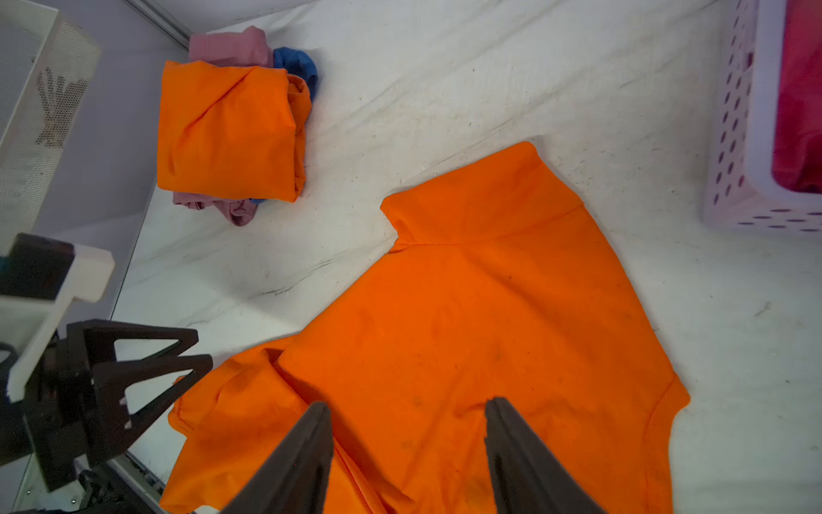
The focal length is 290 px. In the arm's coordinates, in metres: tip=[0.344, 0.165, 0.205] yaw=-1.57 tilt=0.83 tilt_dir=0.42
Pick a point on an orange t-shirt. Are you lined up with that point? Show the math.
Orange t-shirt: at (232, 113)
Where the gripper would land if lowered straight down: (490, 369)
Error right in the image ≈ -0.290 m
Error up in the image ≈ 0.281 m
Image right, in the arm's axes = (cos(yaw), sin(yaw)) = (cos(-1.57), sin(-1.57)) = (0.001, -1.000)
Image up, in the arm's axes = (-sin(yaw), cos(yaw)) = (1.000, 0.001)
Move = error right × image right + error up × image up = -0.290 × (0.001, -1.000) + 0.281 × (1.000, 0.001) = (0.281, 0.290) m
Goal = tip + move = (0.344, 0.165) + (0.281, 0.290) = (0.625, 0.455) m
Distance to move = √(0.281² + 0.290²) = 0.404 m
Lined up (within 0.02 m)? 0.404 ≥ 0.02, so no
